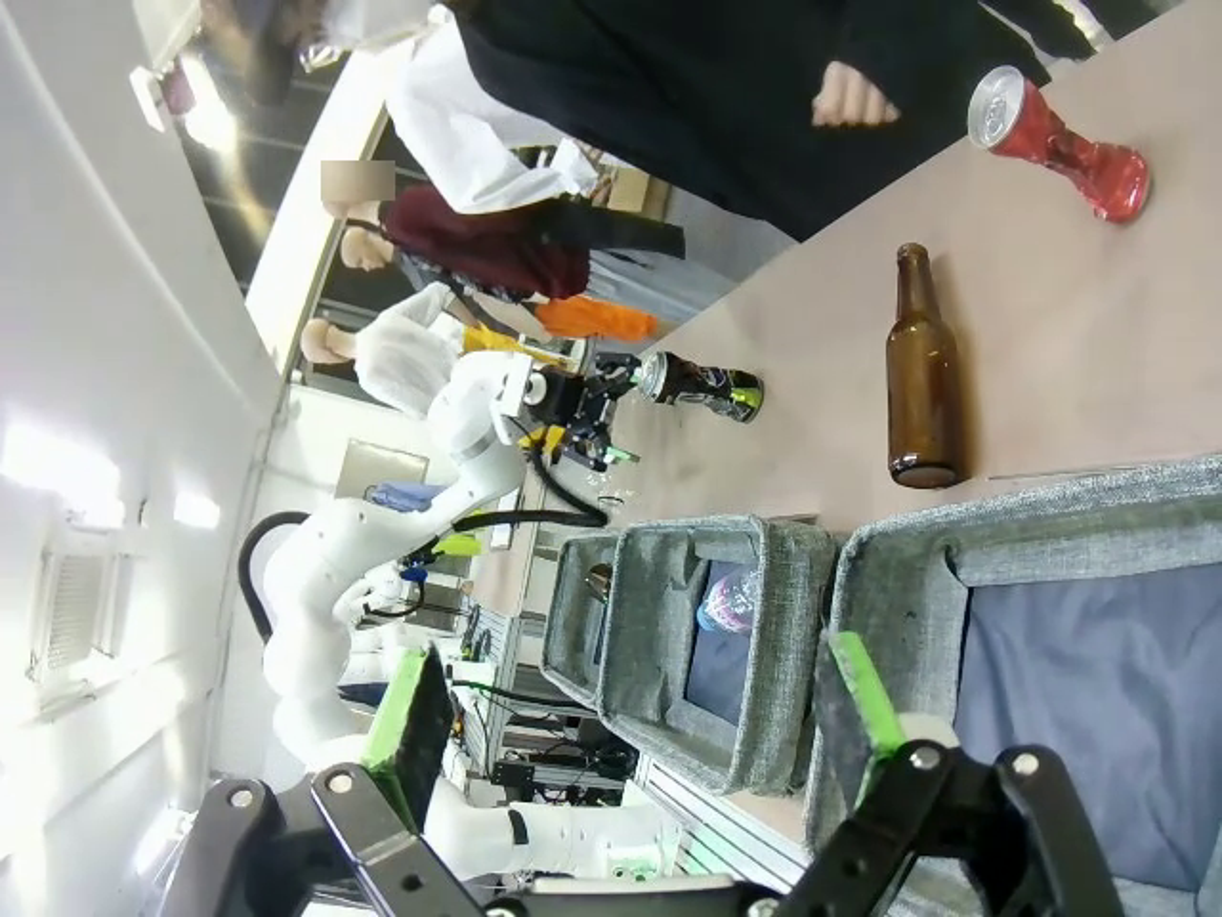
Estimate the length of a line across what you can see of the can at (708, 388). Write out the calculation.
Real size ≈ 13.5 cm
Endpoints: (643, 372), (761, 402)
Apparent size = sqrt((761 - 643)^2 + (402 - 372)^2) = 122 px
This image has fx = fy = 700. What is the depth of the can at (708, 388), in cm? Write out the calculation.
Distance = focal length * real size / apparent size = 700 * 13.5 / 122 = 77.5 cm
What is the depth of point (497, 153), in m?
1.184
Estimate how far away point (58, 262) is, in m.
1.802
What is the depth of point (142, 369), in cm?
267.6
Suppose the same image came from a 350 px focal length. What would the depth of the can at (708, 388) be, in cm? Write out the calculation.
Distance = focal length * real size / apparent size = 350 * 13.5 / 122 = 38.7 cm
